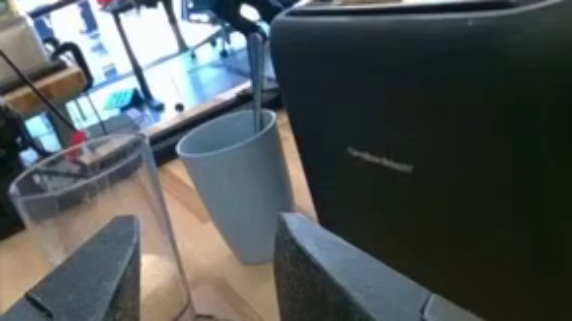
distance the surface at (166, 52) and the surface at (109, 99)
Round it.
~52 centimetres
Judging by depth only, is the surface at (356, 225) nearer to the viewer than the surface at (186, 56)?
Yep
From where this photo was taken, how far away is the surface at (567, 320)? Round it.
~31 centimetres
Let me know the depth of the surface at (109, 99). Round it.
~430 centimetres
The surface at (164, 229) and the surface at (166, 52): how much farther off is the second one? Round it.
~406 centimetres
Could you estimate how far the surface at (10, 154) is from the camera? Round it.
~69 centimetres
